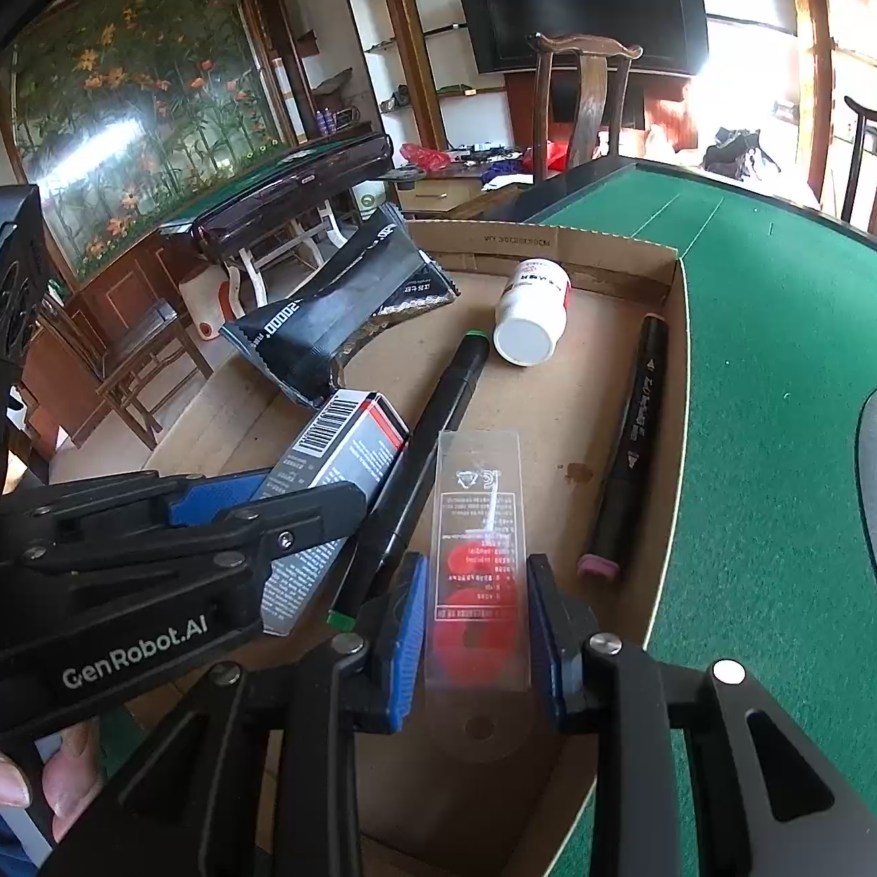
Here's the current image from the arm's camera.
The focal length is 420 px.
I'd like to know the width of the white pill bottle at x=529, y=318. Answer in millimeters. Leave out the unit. 32
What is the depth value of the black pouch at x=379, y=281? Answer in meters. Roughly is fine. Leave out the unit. 0.18
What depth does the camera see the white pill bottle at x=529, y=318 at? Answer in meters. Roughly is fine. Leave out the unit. 0.17
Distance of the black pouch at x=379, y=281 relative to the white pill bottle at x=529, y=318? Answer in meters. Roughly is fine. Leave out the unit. 0.07
